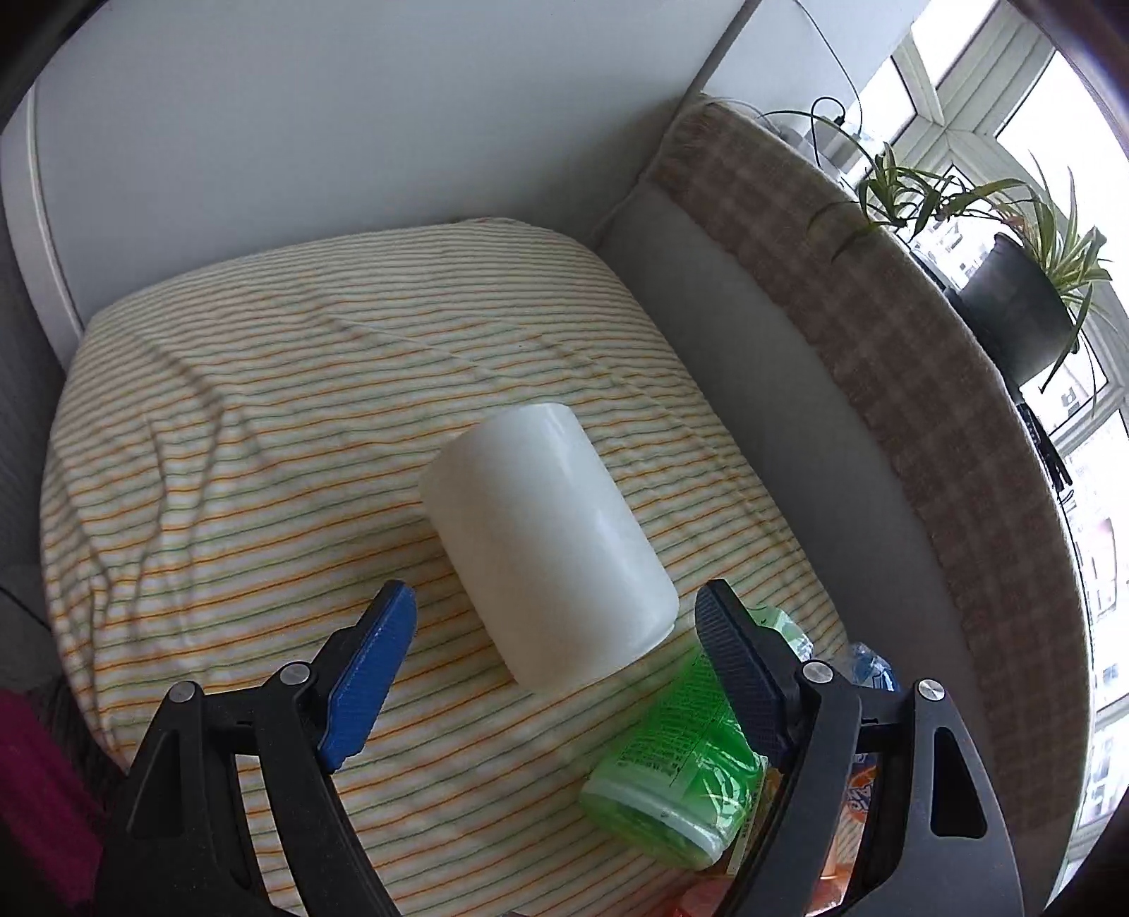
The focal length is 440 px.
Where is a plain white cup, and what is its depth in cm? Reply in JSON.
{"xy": [570, 590], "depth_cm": 13.4}
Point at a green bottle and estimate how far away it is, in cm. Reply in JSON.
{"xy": [676, 788], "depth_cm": 11.4}
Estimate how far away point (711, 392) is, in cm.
42.8
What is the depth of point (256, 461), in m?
0.170
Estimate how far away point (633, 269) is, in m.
0.468
